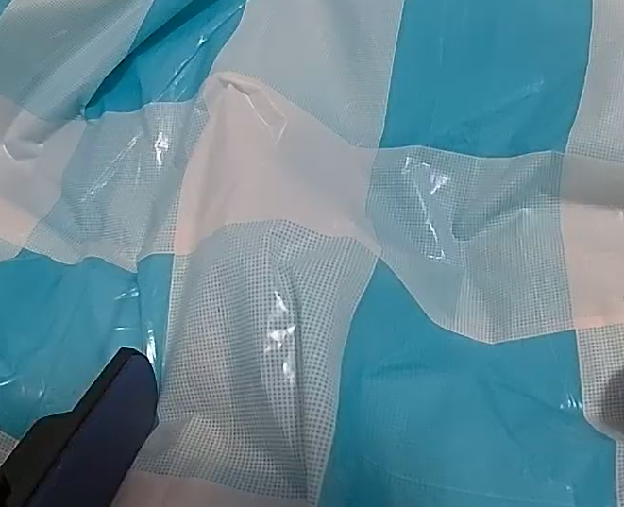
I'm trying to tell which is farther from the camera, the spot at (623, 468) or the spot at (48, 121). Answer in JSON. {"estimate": "spot at (48, 121)"}
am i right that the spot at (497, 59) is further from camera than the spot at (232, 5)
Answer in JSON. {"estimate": false}
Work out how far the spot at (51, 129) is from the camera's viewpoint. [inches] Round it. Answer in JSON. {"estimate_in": 7}
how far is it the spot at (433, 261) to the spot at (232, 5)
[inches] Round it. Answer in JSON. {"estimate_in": 4}
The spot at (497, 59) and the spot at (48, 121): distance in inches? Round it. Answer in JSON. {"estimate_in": 5}
